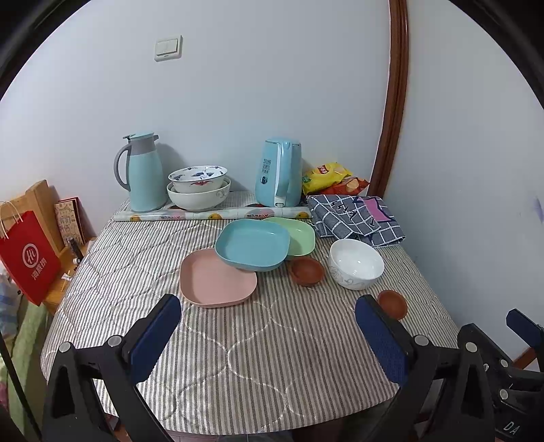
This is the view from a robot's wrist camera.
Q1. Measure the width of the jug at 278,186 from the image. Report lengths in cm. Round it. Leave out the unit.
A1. 13

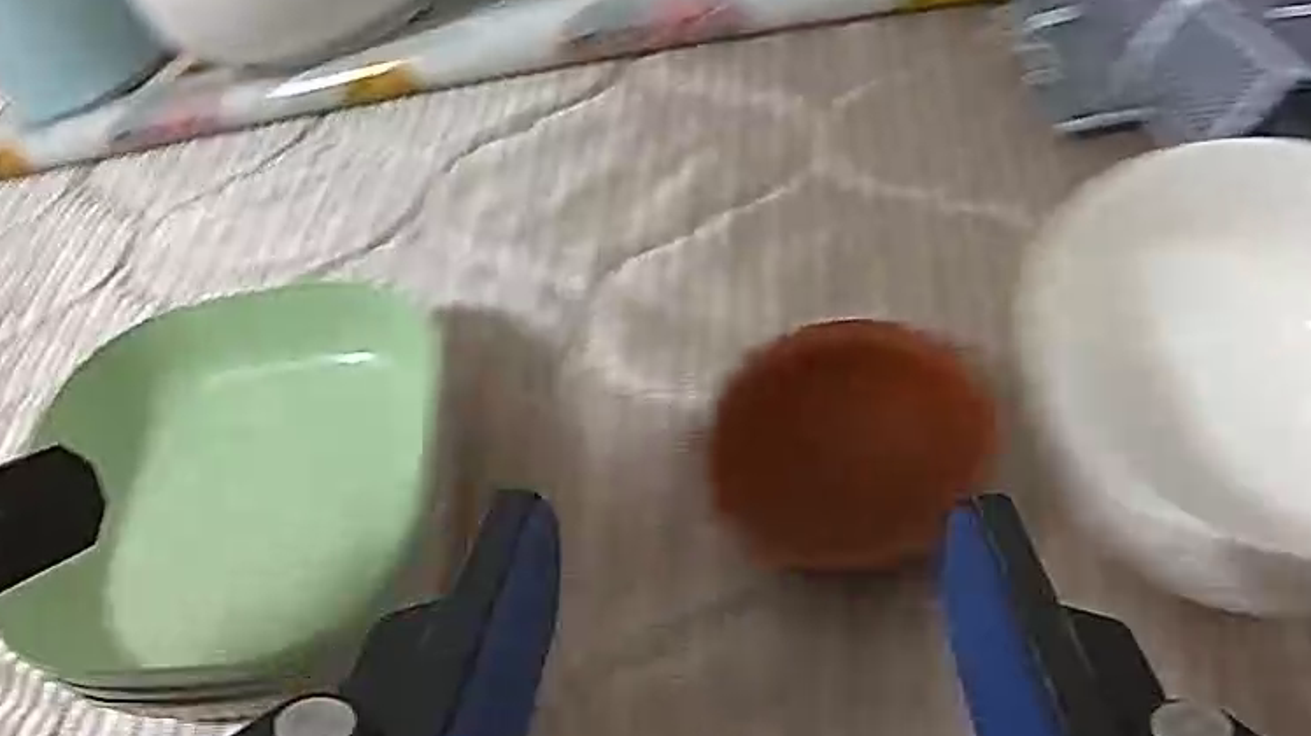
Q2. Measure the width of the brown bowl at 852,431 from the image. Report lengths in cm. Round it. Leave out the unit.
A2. 7

